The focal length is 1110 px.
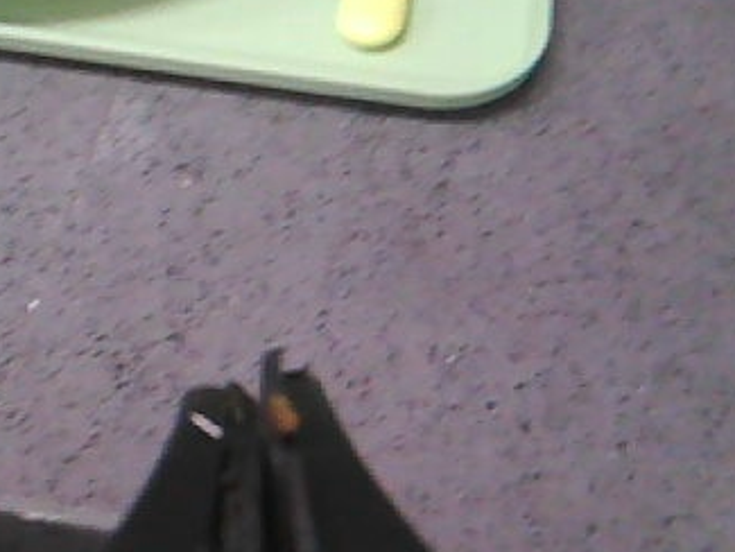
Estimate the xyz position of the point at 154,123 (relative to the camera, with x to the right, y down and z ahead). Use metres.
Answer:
(-0.067, -0.048, 0.345)

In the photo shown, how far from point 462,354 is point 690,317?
0.06 m

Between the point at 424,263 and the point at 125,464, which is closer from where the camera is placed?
the point at 125,464

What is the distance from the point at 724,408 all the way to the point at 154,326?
150 mm

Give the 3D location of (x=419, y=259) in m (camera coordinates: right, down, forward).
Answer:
(0.015, -0.005, 0.324)

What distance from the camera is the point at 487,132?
352 millimetres

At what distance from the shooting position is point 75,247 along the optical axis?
317 mm

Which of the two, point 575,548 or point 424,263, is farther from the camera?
point 424,263

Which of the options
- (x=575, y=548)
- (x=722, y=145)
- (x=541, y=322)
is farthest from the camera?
(x=722, y=145)

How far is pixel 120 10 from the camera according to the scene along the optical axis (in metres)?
0.37

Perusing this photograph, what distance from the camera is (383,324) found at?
0.31 m

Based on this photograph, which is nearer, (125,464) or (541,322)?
(125,464)

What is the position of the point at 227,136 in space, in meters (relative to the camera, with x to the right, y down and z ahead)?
(-0.044, -0.043, 0.344)

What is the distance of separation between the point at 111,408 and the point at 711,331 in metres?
0.16

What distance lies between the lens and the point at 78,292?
0.31 metres

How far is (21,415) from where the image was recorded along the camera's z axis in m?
0.29

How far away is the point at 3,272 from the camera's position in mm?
311

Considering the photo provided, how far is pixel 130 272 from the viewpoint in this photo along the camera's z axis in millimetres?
314

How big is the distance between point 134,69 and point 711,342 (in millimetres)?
192

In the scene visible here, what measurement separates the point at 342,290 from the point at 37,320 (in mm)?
85

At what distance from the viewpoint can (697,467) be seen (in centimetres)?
29.5

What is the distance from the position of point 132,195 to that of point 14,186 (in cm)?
3.6

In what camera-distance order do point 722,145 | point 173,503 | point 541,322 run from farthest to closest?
point 722,145 → point 541,322 → point 173,503
